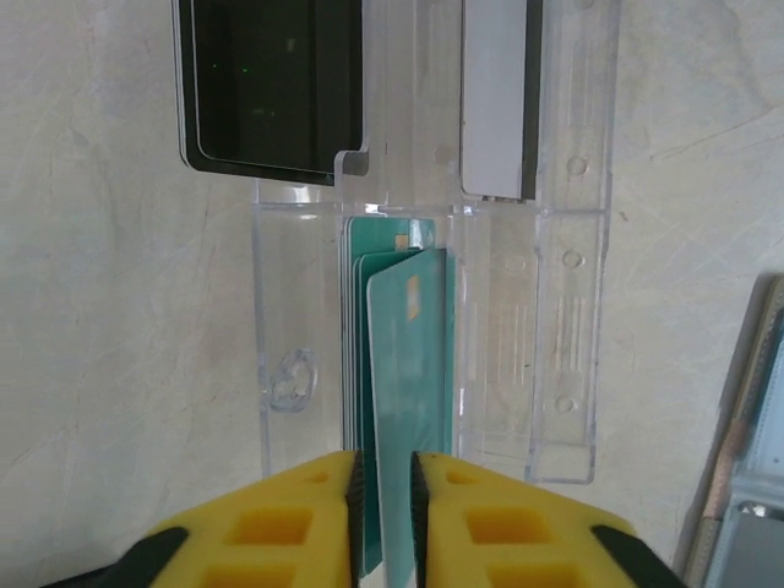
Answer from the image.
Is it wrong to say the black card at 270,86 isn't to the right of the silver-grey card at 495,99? no
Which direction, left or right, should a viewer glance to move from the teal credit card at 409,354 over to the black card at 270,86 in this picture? left
